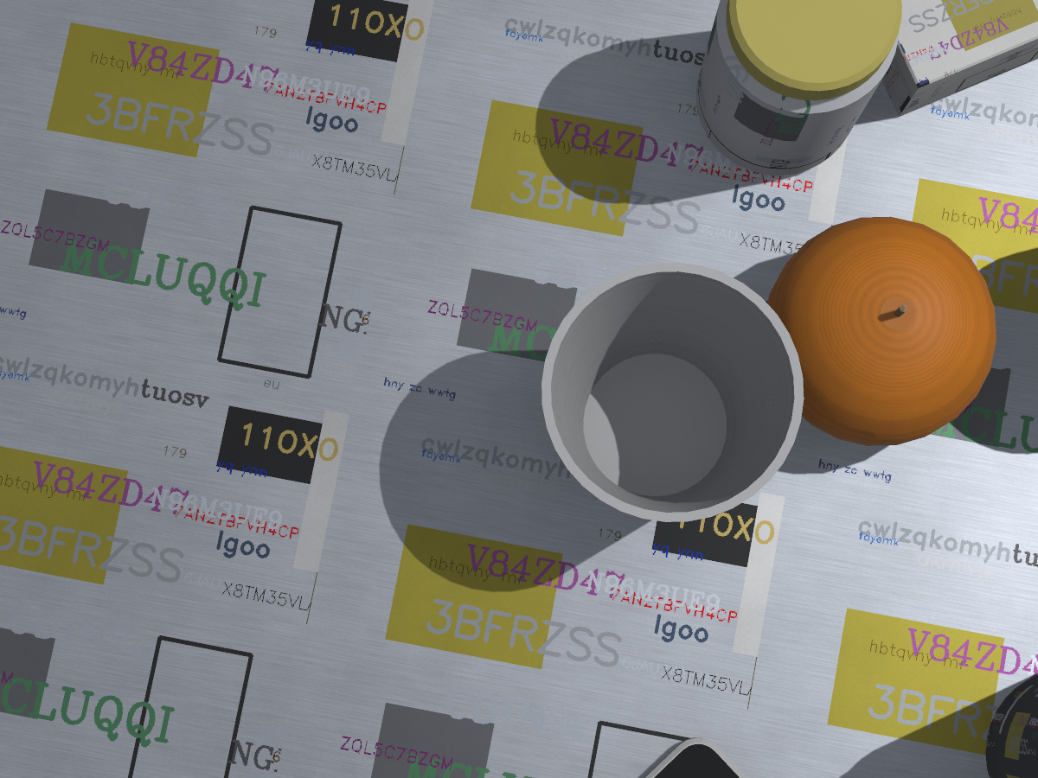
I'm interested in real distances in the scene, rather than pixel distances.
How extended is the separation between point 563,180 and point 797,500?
147 millimetres

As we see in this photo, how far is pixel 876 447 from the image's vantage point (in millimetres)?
726

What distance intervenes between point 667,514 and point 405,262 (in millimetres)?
167

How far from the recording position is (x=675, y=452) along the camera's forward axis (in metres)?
0.722

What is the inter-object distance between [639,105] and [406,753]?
0.254 m

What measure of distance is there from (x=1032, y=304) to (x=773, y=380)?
0.442ft

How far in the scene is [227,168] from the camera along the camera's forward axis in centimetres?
74.2

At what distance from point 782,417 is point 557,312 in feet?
0.400

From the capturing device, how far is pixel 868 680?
71.5 centimetres

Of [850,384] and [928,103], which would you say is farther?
[928,103]

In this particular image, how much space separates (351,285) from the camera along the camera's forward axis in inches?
28.95

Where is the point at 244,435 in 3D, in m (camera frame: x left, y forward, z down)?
(0.101, 0.728, 0.017)

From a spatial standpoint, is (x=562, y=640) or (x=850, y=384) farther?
(x=562, y=640)

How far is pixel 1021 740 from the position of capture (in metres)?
0.656

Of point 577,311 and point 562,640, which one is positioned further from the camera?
point 562,640

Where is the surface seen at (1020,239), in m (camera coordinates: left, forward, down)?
(-0.186, 0.736, -0.056)

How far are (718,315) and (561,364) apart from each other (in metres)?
0.058

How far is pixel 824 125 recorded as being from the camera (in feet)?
2.192

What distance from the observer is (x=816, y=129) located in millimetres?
670

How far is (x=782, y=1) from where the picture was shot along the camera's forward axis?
633mm

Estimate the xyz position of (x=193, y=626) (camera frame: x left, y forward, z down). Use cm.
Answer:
(11.8, 71.9, 8.6)
